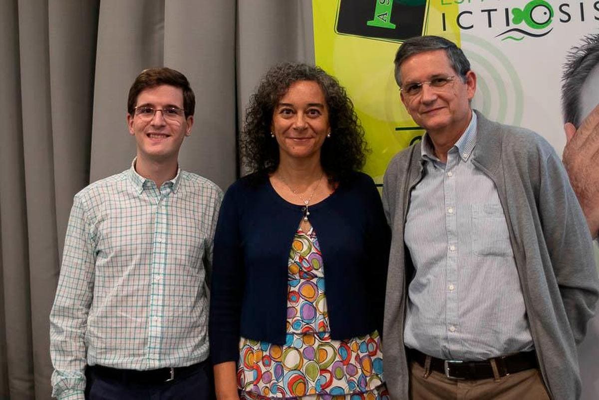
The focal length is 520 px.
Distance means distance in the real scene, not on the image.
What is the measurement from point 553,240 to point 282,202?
0.75 m

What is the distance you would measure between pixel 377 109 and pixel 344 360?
855mm

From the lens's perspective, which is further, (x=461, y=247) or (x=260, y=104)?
(x=260, y=104)

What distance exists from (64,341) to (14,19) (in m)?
1.55

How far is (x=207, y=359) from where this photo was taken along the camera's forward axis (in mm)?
1587

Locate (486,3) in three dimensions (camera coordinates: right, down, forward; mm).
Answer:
(617, -648, 1724)

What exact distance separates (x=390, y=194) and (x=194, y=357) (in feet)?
2.51

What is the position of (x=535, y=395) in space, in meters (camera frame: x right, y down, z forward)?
(0.60, 0.49, 1.32)

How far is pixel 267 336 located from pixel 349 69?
95cm

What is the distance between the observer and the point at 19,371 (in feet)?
7.64

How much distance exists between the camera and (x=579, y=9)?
1674 millimetres

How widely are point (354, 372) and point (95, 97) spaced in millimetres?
1410

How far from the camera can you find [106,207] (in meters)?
1.54

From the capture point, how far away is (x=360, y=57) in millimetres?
1823

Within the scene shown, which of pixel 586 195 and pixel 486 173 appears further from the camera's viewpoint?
pixel 586 195

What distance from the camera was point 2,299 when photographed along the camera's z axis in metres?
2.40

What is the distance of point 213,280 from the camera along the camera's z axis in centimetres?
157

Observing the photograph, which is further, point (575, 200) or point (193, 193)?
point (193, 193)

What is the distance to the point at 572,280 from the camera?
1.36 metres

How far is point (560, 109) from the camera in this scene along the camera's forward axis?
170cm

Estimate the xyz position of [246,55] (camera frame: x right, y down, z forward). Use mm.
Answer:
(-192, -523, 1891)
